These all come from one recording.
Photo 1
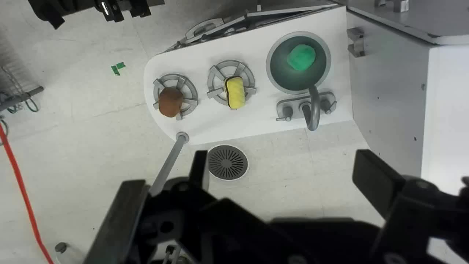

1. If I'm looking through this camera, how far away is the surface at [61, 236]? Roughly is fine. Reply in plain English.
Close to 1945 millimetres.
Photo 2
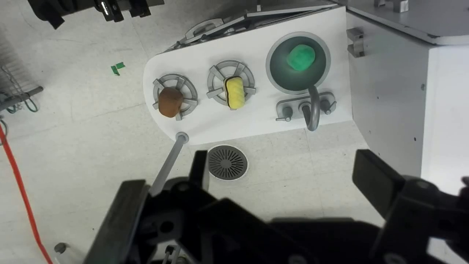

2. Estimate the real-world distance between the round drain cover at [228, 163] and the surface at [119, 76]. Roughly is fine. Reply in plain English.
It comes to 706 millimetres.
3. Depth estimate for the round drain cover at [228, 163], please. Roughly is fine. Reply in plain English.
1487 millimetres from the camera.
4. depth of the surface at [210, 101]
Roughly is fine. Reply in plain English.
The camera is 785 millimetres from the surface at [210, 101].
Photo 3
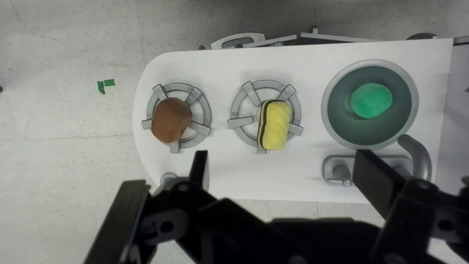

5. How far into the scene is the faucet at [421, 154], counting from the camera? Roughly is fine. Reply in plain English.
It's roughly 347 millimetres from the lens.
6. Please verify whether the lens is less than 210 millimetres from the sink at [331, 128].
no
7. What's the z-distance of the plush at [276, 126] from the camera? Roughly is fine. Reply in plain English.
442 millimetres.
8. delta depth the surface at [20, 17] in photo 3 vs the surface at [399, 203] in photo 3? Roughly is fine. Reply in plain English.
Just about 912 millimetres.
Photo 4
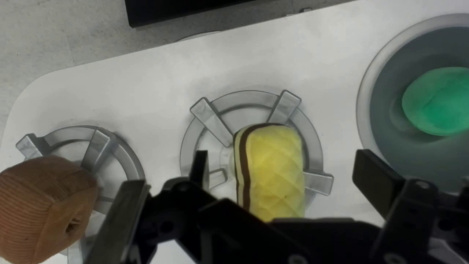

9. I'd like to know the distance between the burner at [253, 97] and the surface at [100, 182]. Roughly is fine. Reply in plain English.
Looks like 171 millimetres.
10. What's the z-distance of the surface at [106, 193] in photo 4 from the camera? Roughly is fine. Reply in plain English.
About 263 millimetres.
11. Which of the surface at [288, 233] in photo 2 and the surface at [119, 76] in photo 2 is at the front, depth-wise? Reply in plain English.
The surface at [288, 233] in photo 2 is nearer.
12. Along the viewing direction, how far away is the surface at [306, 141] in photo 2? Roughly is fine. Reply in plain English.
1354 millimetres or so.
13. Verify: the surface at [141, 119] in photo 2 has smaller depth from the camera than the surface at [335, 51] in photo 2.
no
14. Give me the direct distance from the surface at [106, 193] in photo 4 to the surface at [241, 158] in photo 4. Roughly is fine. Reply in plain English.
roughly 157 millimetres
